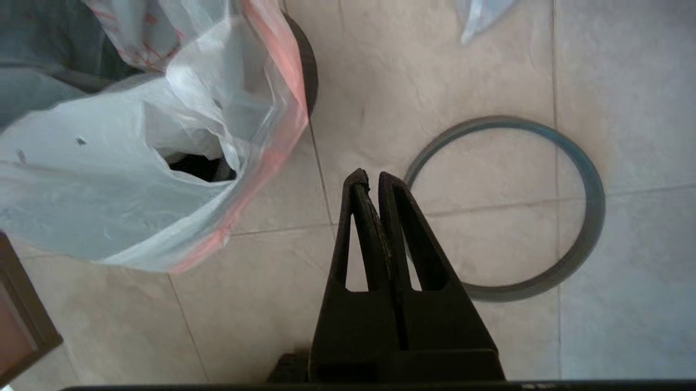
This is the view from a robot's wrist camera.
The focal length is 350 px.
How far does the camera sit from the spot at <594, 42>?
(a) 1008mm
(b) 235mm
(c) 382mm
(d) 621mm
c
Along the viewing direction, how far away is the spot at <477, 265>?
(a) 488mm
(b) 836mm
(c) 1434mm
a
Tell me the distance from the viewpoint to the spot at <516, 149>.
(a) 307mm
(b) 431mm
b
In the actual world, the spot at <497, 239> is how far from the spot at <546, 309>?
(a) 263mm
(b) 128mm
b
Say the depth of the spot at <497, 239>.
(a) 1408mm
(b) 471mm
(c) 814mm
b
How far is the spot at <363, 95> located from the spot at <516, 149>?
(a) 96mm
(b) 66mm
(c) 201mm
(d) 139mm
c
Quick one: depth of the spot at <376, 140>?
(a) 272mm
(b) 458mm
b
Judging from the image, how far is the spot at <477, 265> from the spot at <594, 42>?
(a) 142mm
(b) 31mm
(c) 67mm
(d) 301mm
d
